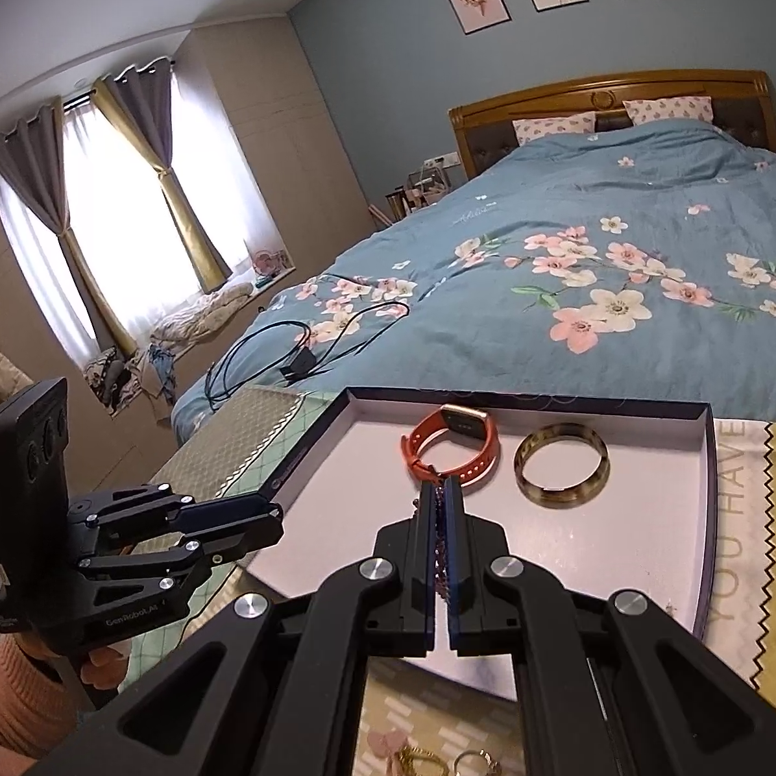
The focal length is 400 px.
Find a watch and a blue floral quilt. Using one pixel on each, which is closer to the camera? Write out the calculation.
Watch: pixel (460, 420), depth ≈ 29.0 cm
Blue floral quilt: pixel (666, 259), depth ≈ 60.2 cm
Compare the depths: 29.0 < 60.2
Closer: watch
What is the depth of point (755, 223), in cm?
62.5
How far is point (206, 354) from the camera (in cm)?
193.6
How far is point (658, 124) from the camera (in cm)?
124.3
